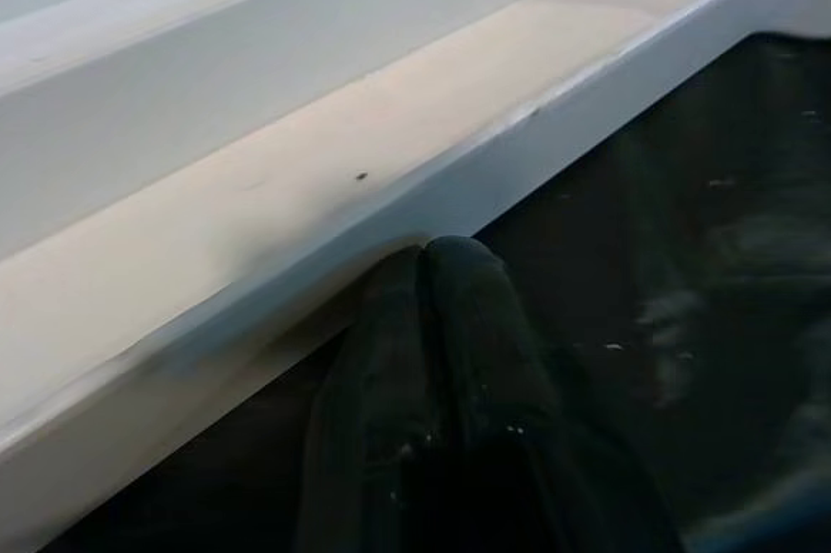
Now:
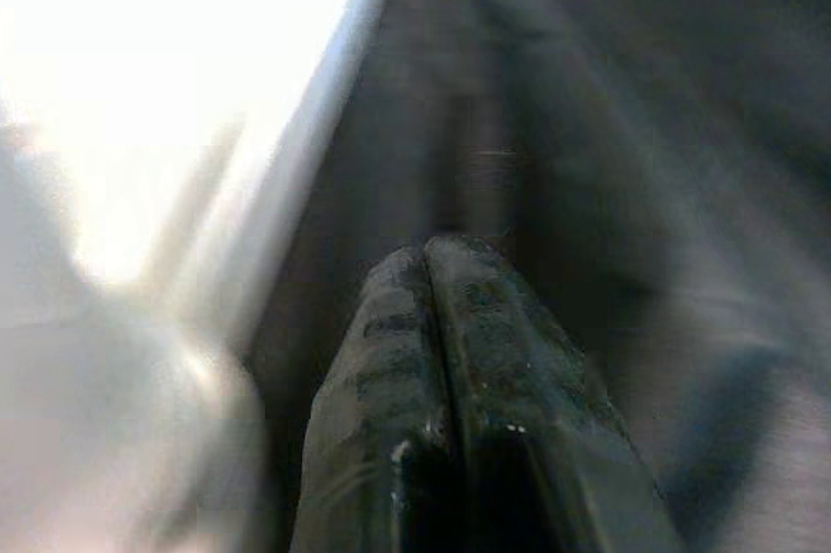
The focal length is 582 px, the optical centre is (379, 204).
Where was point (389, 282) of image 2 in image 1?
on the gripper
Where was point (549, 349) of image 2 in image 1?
on the gripper
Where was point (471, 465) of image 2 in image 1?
on the gripper
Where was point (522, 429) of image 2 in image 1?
on the gripper
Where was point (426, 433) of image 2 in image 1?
on the gripper
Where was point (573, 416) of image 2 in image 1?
on the gripper
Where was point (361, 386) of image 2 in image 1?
on the gripper
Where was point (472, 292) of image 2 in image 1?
on the gripper
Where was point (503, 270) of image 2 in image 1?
on the gripper
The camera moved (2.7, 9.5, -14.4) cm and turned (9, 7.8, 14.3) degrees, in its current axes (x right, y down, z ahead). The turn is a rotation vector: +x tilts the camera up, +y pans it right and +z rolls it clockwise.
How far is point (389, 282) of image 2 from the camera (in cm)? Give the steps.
Match in image 1: it moves with the camera, so can't triangulate
Estimated depth ≈ 8.0 cm
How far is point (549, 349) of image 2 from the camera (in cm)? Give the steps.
Match in image 1: it moves with the camera, so can't triangulate
Estimated depth ≈ 6.4 cm
